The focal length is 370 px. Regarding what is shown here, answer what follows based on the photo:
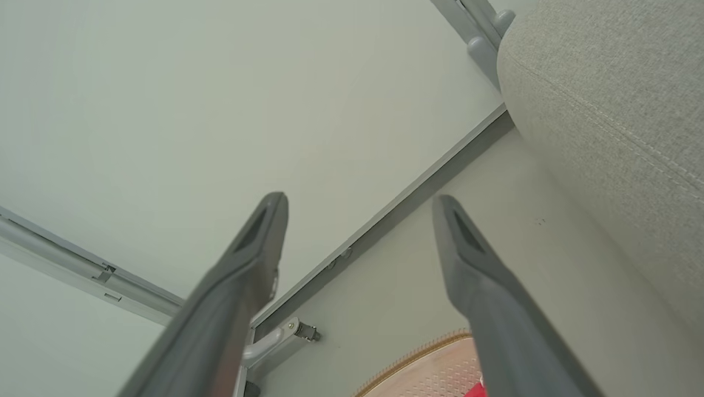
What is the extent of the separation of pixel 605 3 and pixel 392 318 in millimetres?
657

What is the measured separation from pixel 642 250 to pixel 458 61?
0.54 m

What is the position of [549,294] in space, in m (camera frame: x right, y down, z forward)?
(0.301, 0.146, 0.560)

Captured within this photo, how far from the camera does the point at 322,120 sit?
29.80 inches

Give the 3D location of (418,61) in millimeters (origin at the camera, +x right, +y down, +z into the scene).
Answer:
(133, -273, 707)

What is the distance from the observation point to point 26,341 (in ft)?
2.17

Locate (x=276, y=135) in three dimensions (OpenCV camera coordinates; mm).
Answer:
(-159, -134, 767)

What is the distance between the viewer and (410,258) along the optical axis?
2.747ft

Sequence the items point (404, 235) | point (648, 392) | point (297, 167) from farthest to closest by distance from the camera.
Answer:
1. point (404, 235)
2. point (297, 167)
3. point (648, 392)

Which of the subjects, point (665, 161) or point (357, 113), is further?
point (357, 113)

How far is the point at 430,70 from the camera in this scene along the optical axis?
71.9cm

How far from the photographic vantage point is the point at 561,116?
314 mm

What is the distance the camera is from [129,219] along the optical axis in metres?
0.85

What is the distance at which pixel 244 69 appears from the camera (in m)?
0.69

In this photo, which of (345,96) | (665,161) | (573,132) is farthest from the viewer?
(345,96)

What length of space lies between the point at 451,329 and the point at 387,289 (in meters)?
0.21

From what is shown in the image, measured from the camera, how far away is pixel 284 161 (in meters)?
0.80

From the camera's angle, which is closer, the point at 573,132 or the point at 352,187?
the point at 573,132

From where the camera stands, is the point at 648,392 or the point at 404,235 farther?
the point at 404,235

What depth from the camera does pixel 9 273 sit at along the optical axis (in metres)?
0.70

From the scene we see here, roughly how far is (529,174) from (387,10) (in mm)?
418

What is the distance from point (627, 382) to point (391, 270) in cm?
49.3

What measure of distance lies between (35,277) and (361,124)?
748mm
